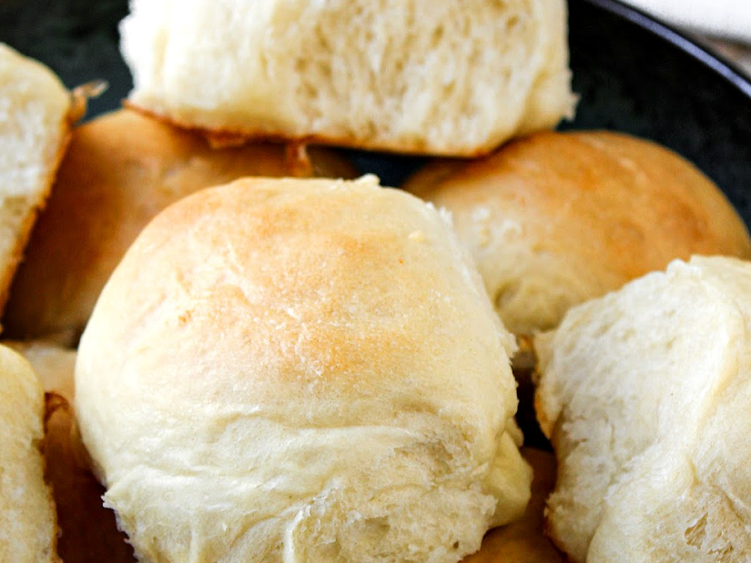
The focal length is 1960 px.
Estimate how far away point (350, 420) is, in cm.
28.4
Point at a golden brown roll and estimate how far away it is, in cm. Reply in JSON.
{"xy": [301, 395], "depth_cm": 28.3}
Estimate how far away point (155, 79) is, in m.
0.352
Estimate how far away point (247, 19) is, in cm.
34.0
